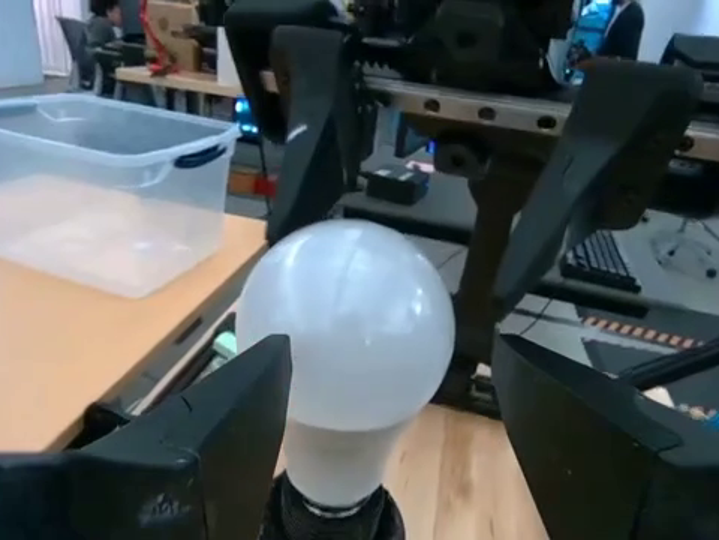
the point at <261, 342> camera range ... 9.8 centimetres
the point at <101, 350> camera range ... 66.6 centimetres
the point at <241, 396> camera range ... 7.3 centimetres
